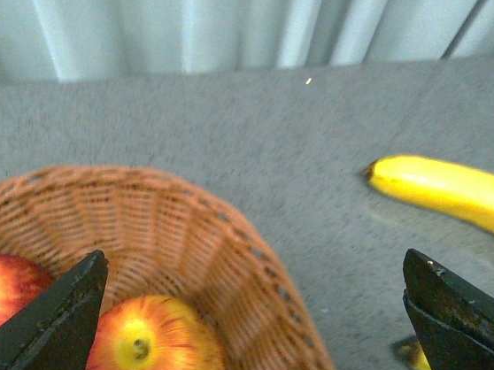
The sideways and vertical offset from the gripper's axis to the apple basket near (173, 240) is 38 millimeters to the left and 84 millimeters down.
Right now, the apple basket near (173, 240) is 143 millimeters from the gripper tips.
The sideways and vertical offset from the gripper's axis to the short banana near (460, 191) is 193 millimeters to the right and 83 millimeters down.
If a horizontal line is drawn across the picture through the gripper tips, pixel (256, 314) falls below it.
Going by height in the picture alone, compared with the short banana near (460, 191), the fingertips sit lower.
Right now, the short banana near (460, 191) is 270 millimeters from the gripper tips.
